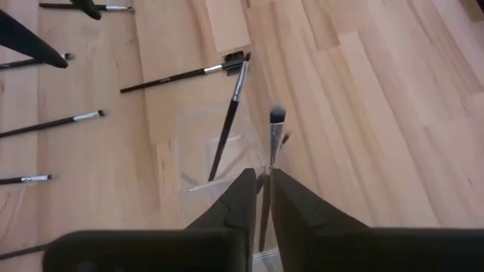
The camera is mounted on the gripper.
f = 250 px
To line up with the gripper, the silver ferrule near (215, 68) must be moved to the right in this image.
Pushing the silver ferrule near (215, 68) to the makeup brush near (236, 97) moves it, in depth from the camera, closer
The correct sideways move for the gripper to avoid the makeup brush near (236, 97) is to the right.
